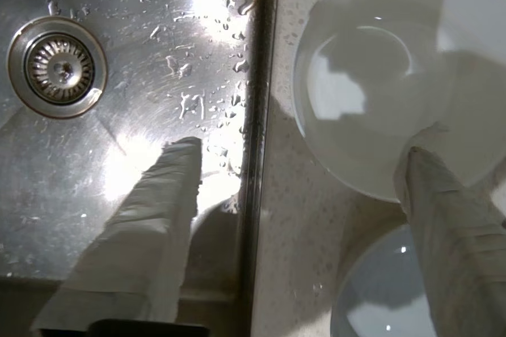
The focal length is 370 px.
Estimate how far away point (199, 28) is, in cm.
44.0
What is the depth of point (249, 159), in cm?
44.0
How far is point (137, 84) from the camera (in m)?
0.447
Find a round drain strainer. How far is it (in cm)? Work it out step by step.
Location: (57, 60)
Endpoints: (57, 17), (57, 117)
Apparent size = 117 - 17 = 100 px
Real size: about 12.1 cm
Distance from the camera = focal length * real size / apparent size = 370 * 12.1 / 100 = 44.8 cm
